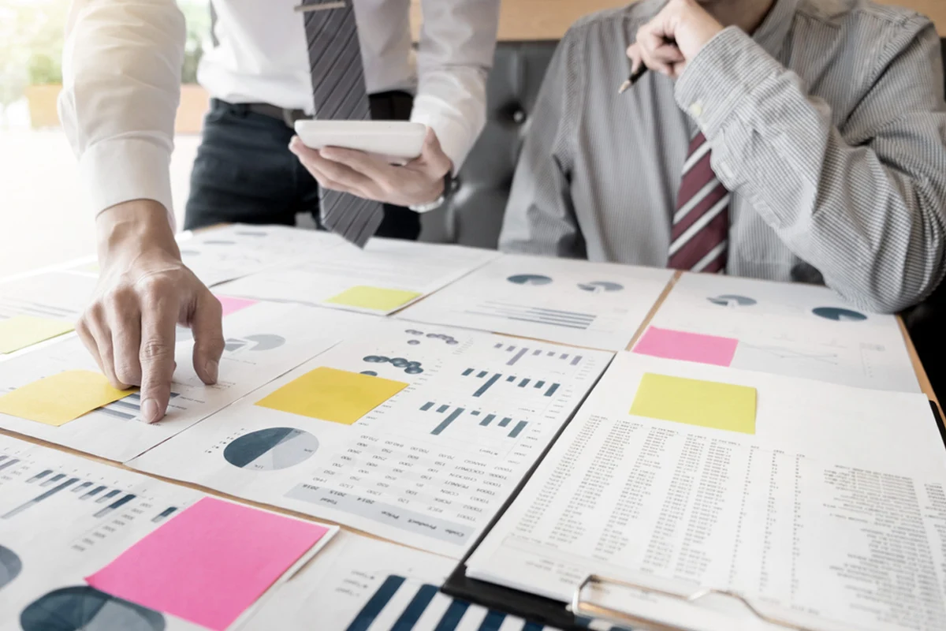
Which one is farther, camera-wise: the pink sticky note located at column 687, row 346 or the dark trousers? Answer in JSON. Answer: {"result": "dark trousers"}
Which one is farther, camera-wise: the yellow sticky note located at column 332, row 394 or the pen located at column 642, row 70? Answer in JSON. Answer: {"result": "pen"}
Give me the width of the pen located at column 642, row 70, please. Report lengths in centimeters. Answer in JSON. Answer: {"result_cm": 0.8}
